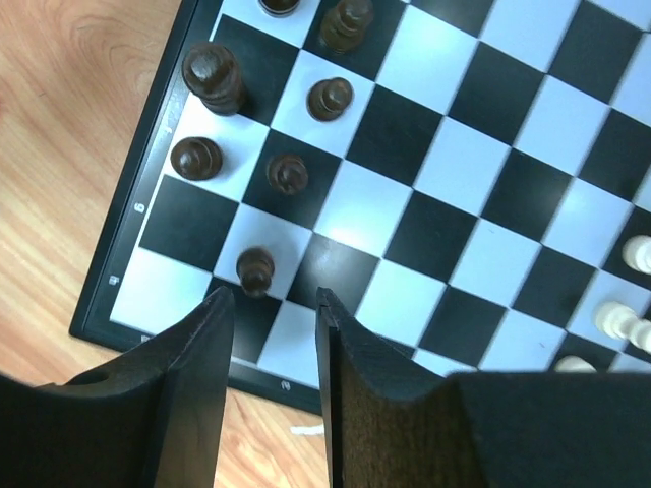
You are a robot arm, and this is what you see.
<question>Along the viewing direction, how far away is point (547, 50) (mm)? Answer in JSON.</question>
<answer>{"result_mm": 181}</answer>
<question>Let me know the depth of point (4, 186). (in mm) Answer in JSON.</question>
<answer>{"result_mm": 170}</answer>
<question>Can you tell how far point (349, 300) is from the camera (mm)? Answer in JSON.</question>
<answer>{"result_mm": 188}</answer>
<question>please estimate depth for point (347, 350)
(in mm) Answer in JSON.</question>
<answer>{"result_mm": 91}</answer>
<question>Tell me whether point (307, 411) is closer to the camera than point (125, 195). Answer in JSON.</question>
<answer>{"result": false}</answer>
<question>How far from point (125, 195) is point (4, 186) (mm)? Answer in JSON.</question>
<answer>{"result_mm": 56}</answer>
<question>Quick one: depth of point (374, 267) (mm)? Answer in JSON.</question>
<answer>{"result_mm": 187}</answer>
